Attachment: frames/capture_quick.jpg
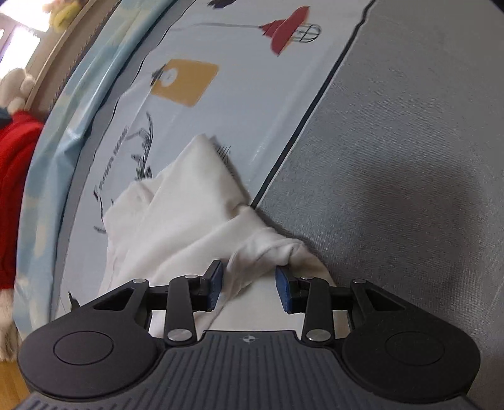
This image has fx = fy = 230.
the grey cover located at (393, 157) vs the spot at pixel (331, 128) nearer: the grey cover located at (393, 157)
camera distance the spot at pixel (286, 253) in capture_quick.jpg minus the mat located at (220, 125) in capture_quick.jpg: -8.5 centimetres
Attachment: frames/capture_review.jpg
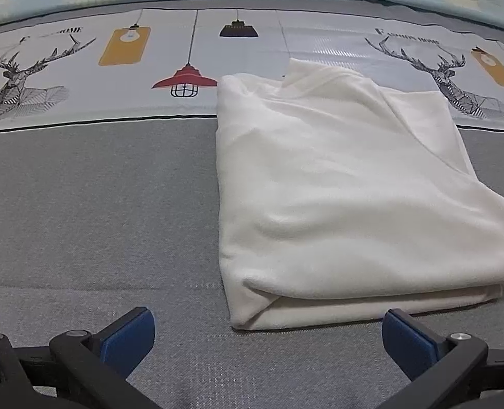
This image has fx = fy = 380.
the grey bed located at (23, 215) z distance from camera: 30.6 centimetres
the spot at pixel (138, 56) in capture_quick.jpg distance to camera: 34.6 centimetres
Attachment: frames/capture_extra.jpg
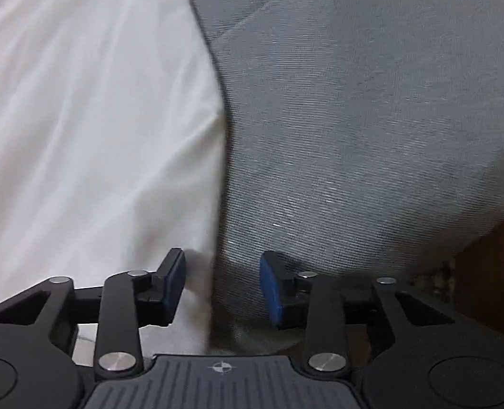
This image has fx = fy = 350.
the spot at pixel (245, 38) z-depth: 20.1 centimetres
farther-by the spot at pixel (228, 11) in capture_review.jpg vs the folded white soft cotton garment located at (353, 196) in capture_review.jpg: 32.4 centimetres
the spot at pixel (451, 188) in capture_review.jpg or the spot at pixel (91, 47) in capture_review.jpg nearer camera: the spot at pixel (451, 188) in capture_review.jpg
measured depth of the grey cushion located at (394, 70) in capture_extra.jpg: 17.0 centimetres
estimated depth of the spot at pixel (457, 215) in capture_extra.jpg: 15.0 centimetres
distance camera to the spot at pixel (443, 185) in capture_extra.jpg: 15.4 centimetres
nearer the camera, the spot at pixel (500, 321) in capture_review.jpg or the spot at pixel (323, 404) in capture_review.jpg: the spot at pixel (323, 404) in capture_review.jpg
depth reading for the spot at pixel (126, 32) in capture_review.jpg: 53.6 centimetres
